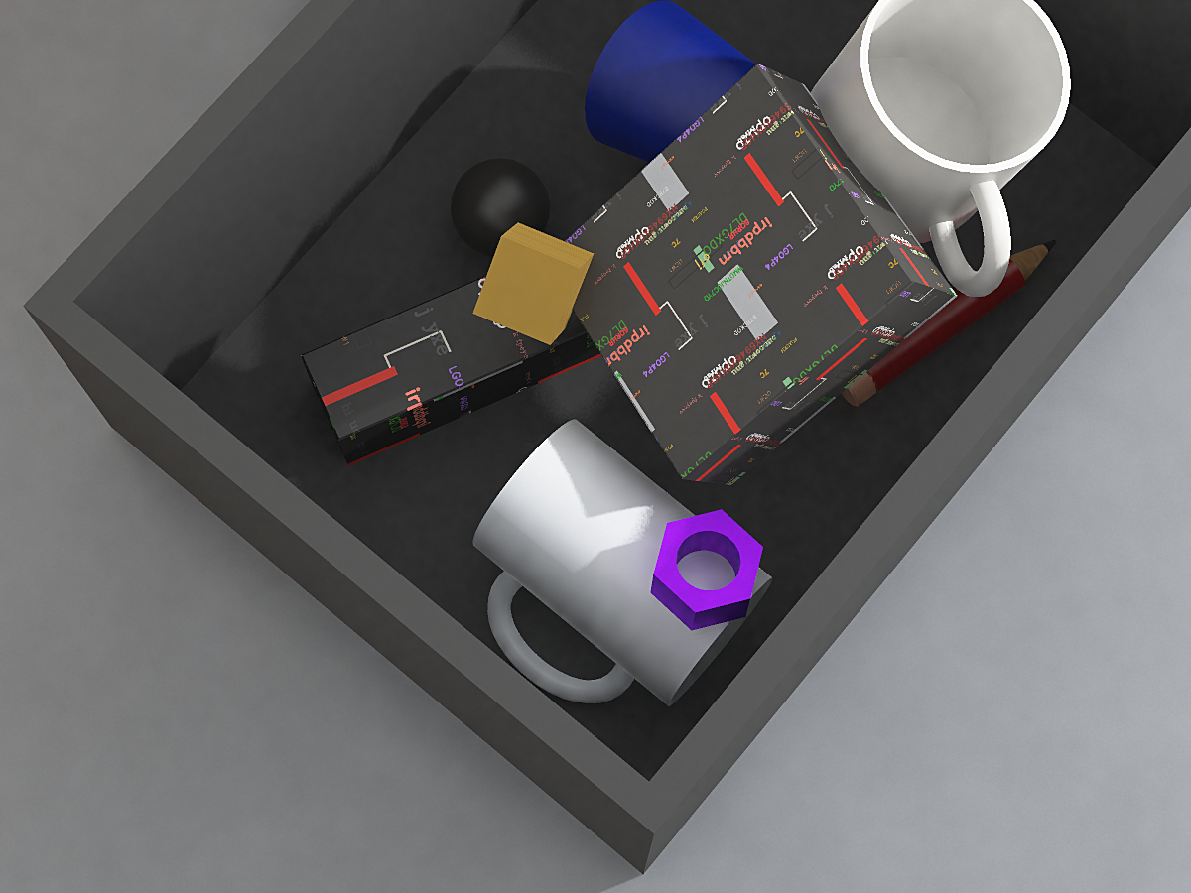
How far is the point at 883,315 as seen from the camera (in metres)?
0.906

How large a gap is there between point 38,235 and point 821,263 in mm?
370

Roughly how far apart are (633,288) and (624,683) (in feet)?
0.546

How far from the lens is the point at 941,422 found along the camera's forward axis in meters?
1.052

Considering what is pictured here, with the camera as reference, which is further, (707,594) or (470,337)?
(470,337)

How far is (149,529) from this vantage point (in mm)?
1042

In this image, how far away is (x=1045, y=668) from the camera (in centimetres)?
102.8

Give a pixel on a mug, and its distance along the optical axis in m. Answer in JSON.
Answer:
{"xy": [952, 109], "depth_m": 1.004}

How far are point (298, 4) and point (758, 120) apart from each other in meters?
0.274

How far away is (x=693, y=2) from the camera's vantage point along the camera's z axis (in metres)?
1.102

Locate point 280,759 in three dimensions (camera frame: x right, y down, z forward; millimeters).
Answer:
(-132, 131, 1017)

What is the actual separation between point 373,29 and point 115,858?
35.7 cm

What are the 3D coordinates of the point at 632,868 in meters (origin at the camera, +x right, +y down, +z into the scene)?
(0.015, 0.175, 1.006)

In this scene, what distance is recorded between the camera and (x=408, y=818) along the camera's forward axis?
1011 millimetres

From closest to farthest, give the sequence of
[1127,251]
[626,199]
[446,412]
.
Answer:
1. [1127,251]
2. [626,199]
3. [446,412]

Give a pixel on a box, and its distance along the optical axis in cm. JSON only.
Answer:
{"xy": [748, 279], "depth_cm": 92.9}

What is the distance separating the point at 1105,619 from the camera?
103.3cm

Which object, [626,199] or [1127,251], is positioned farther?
[626,199]

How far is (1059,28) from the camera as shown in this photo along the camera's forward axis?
104.1 cm
